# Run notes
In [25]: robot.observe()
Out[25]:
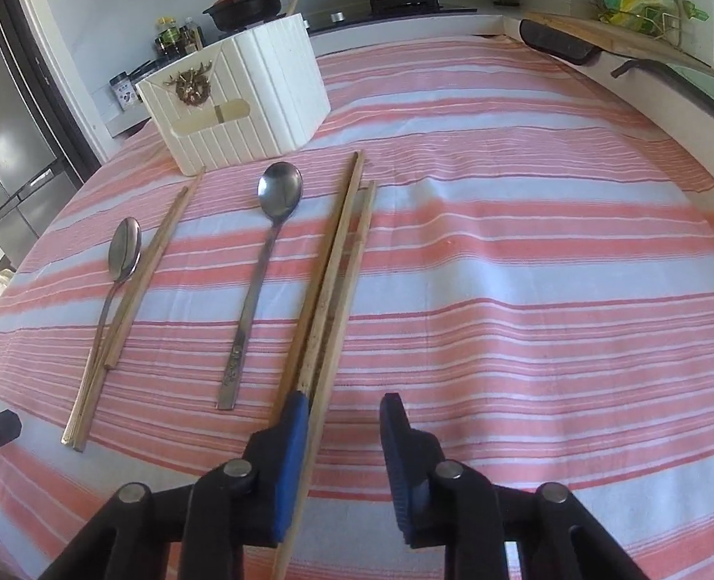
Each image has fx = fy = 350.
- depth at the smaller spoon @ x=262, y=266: 206 millimeters
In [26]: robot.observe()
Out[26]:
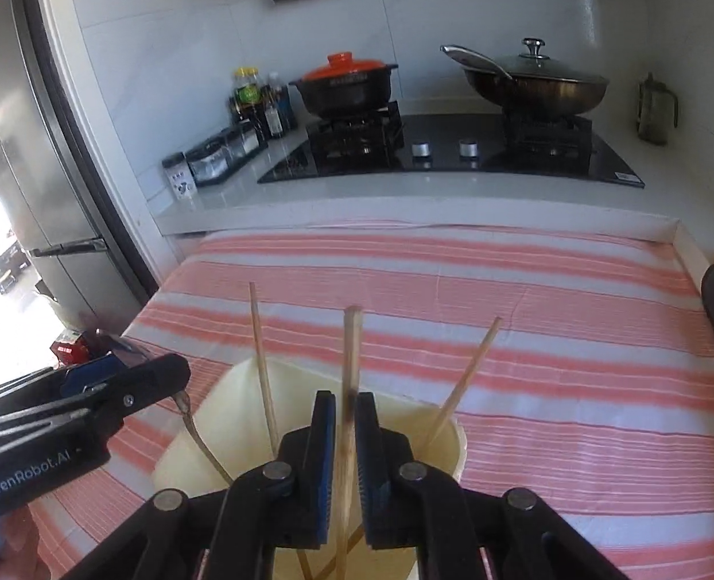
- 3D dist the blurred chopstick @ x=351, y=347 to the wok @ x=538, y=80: 608 millimeters
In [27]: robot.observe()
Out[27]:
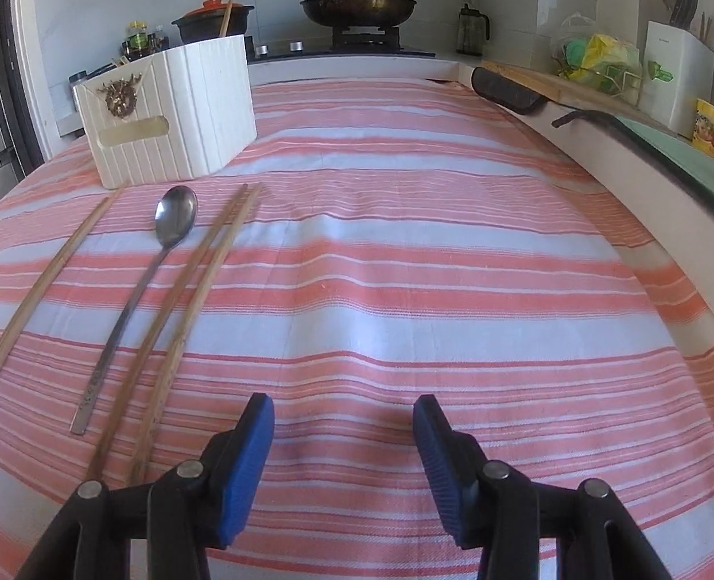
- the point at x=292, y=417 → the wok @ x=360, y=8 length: 947 millimeters
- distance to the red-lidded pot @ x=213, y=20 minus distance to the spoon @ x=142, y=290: 530 millimeters
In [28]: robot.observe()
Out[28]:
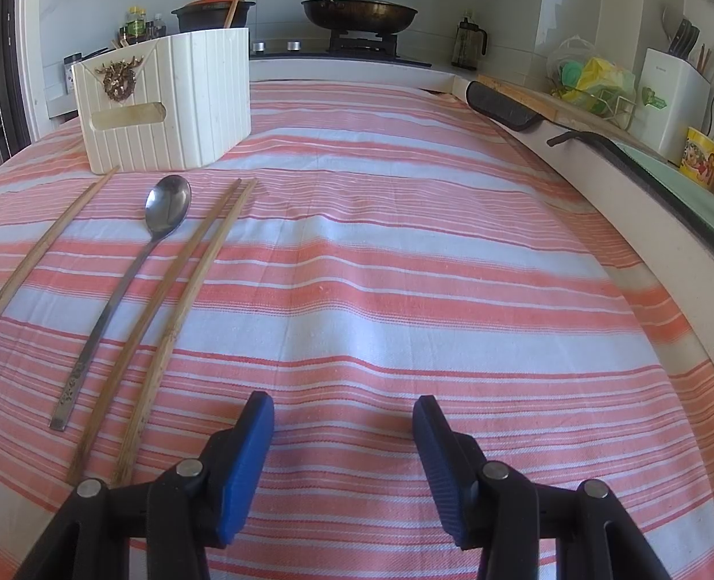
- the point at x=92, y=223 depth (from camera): 206 millimeters
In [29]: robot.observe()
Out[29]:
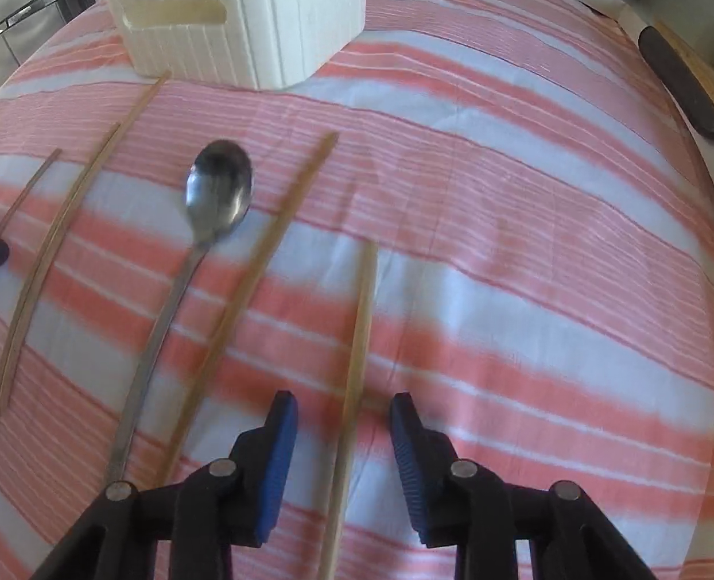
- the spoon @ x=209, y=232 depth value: 143 millimeters
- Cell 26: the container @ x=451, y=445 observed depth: 163 millimeters
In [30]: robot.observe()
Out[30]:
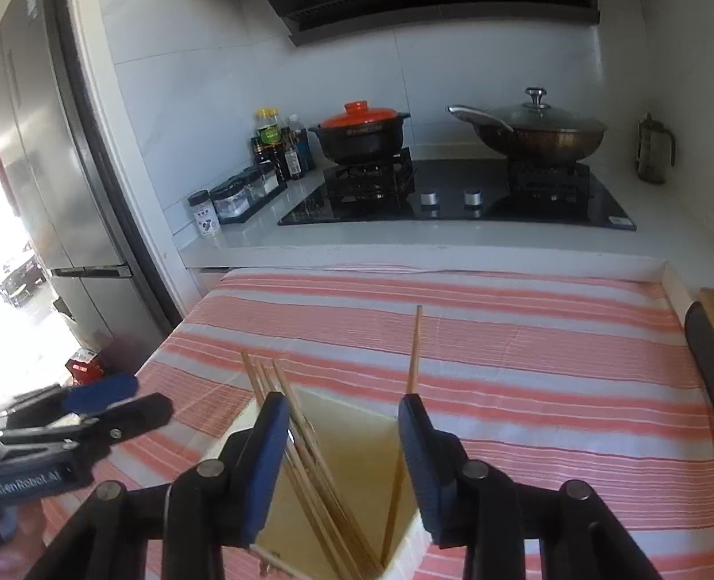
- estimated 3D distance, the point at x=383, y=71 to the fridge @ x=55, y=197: 1092 millimeters
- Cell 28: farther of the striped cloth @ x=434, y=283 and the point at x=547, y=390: The striped cloth @ x=434, y=283
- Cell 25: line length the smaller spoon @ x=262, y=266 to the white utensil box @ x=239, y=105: 171 millimeters
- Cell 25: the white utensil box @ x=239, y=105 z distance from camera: 272 millimeters
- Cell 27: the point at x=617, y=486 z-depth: 92 millimeters
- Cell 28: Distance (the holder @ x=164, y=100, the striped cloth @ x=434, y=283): 254 millimeters
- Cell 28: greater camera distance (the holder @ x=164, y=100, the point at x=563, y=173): The point at x=563, y=173
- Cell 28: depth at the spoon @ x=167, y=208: 199 millimeters
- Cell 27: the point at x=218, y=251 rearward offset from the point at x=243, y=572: 121 millimeters
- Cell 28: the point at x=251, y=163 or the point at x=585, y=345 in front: The point at x=585, y=345
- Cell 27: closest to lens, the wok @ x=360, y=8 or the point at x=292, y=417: The point at x=292, y=417
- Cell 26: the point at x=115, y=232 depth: 675 millimeters
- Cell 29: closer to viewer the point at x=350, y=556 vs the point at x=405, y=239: The point at x=350, y=556
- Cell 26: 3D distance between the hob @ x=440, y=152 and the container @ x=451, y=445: 593 millimeters
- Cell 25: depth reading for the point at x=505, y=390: 123 millimeters
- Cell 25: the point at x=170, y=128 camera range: 297 millimeters
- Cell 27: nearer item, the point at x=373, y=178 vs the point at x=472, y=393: The point at x=472, y=393
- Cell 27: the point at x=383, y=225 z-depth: 216 millimeters
